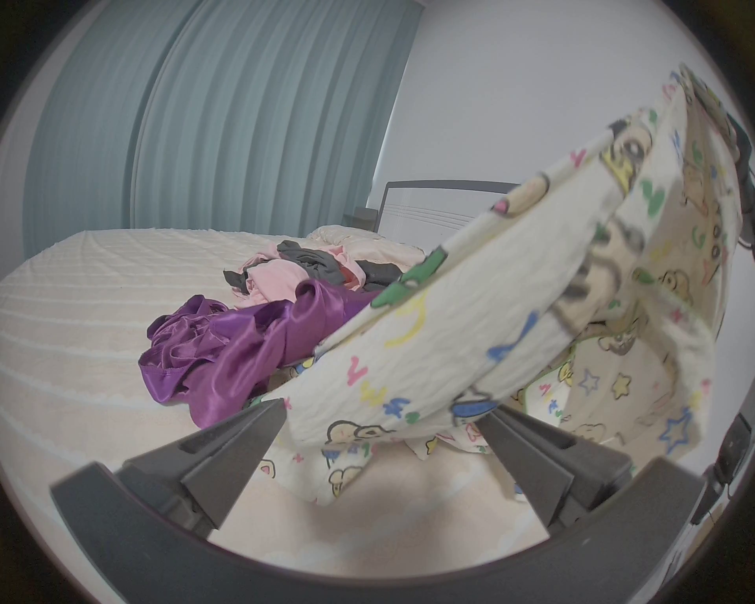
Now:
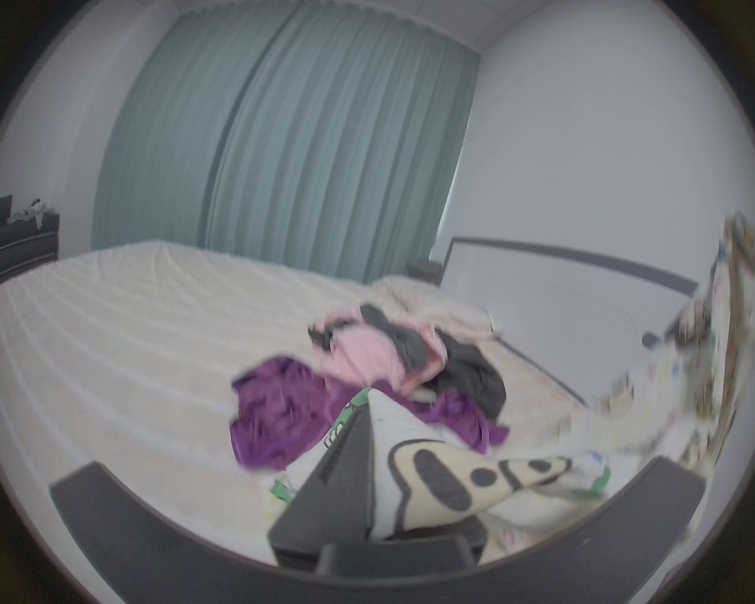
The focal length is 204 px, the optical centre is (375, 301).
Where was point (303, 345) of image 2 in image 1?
[223, 291]
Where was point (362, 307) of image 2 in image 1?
[279, 245]
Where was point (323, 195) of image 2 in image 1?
[248, 151]
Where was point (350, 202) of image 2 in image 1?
[278, 154]
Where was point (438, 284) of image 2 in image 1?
[375, 230]
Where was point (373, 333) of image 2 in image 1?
[285, 263]
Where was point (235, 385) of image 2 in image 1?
[150, 332]
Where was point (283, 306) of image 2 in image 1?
[206, 263]
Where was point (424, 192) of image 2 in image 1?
[357, 140]
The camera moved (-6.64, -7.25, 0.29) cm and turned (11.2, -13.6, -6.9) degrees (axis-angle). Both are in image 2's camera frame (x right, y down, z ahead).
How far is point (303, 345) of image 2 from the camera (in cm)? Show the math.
Same point in image 1: (223, 291)
Lens distortion: too large to triangulate
Depth by eye ≈ 44.1 cm
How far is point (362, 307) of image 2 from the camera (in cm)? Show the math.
Same point in image 1: (279, 245)
Lens distortion: too large to triangulate
Depth by eye ≈ 48.0 cm
